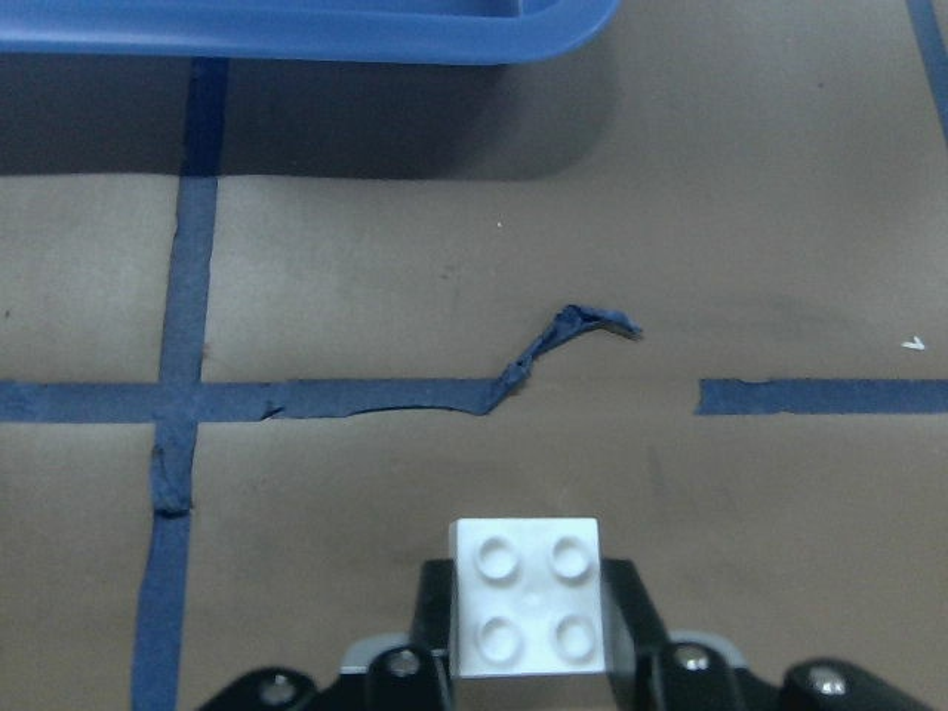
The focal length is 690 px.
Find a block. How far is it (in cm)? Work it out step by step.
Location: (528, 603)
Edge pixels: (526, 518), (528, 673)
Apparent size = √((528 - 526)² + (673 - 518)²) = 155 px
Physical size ≈ 3.1 cm
Depth = focal length · physical size / apparent size = 690 · 3.1 / 155 = 13.8 cm
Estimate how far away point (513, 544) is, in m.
0.150
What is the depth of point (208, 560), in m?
0.160
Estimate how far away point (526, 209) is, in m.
0.198
